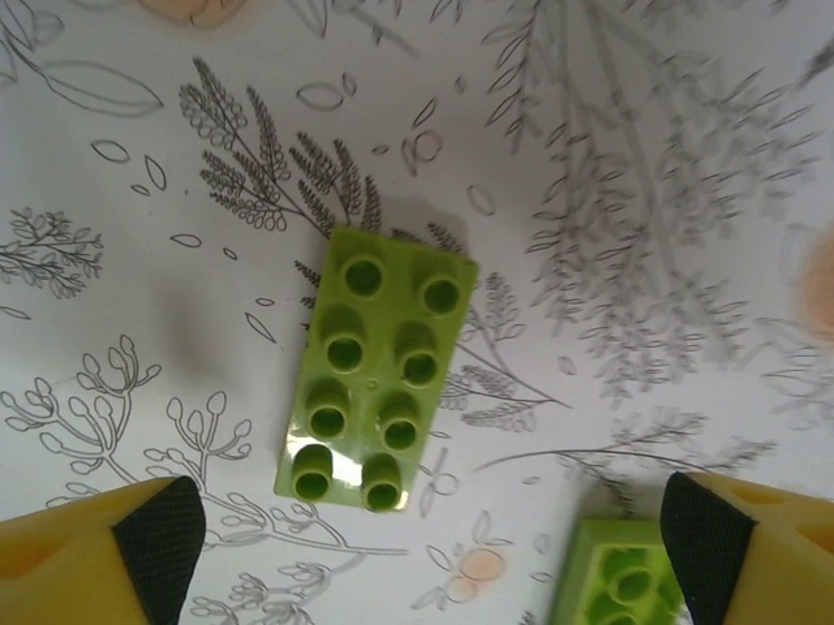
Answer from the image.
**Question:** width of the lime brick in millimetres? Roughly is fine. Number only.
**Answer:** 31

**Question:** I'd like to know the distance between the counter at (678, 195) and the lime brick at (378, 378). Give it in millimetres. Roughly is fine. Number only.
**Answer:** 82

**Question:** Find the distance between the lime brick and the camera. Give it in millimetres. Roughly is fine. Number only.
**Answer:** 111

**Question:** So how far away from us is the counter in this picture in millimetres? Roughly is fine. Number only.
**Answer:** 118

